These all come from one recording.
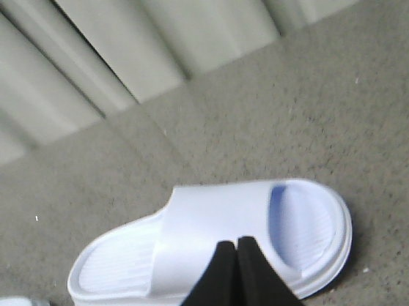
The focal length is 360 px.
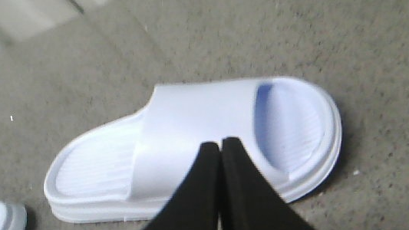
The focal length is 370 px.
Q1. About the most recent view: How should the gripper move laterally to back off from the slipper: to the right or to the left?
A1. right

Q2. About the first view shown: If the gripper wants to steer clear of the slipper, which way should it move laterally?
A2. right

